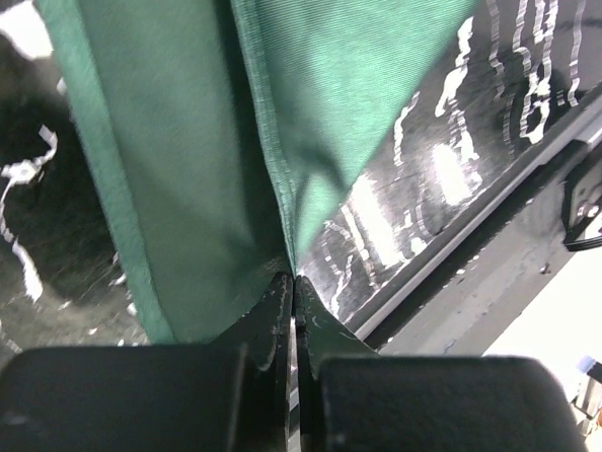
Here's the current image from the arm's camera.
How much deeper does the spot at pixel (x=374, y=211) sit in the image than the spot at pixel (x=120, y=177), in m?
0.067 m
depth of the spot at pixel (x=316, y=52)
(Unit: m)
0.137 m
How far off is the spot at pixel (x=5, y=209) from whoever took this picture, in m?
0.103 m
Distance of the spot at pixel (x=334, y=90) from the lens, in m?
0.146 m
